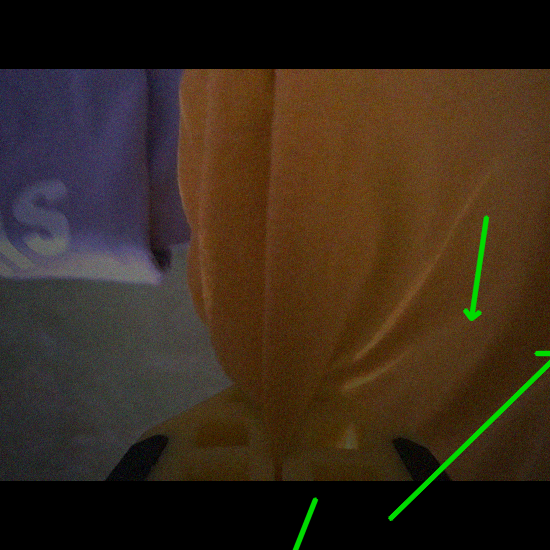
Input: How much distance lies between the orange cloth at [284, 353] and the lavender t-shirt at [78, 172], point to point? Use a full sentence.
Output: distance from the orange cloth at [284, 353] to the lavender t-shirt at [78, 172] is roughly 4.8 inches
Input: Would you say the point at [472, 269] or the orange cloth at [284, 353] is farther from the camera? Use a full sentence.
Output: Between the point at [472, 269] and the orange cloth at [284, 353], the more distant from the lens is the point at [472, 269].
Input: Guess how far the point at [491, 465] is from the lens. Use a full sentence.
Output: The range from the camera to the point at [491, 465] is 6.5 inches.
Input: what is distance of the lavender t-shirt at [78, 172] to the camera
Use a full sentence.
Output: From where the picture was taken, the lavender t-shirt at [78, 172] is about 5.5 inches away.
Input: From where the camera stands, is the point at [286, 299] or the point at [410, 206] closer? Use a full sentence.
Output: Comparing the point at [286, 299] with the point at [410, 206], the nearer to the camera is the point at [286, 299].
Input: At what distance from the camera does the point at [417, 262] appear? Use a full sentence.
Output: The scene depth at the point at [417, 262] is 5.5 inches.
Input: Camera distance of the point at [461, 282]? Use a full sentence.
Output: From the viewpoint of this photo, the point at [461, 282] is 5.8 inches away.
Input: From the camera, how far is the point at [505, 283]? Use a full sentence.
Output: Looking through the camera, the point at [505, 283] is about 5.9 inches away.
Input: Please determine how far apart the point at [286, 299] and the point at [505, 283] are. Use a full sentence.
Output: The point at [286, 299] and the point at [505, 283] are 4.9 inches apart.
